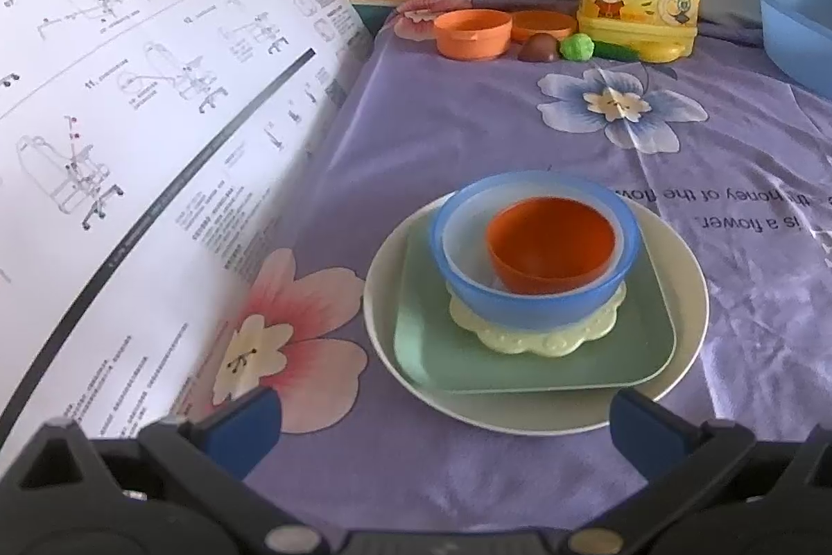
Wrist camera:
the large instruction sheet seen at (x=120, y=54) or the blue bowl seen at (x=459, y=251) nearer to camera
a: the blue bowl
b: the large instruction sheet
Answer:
a
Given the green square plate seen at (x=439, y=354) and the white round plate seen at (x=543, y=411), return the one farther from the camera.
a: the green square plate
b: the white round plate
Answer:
a
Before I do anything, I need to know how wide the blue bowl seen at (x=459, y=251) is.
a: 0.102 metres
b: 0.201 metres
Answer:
a
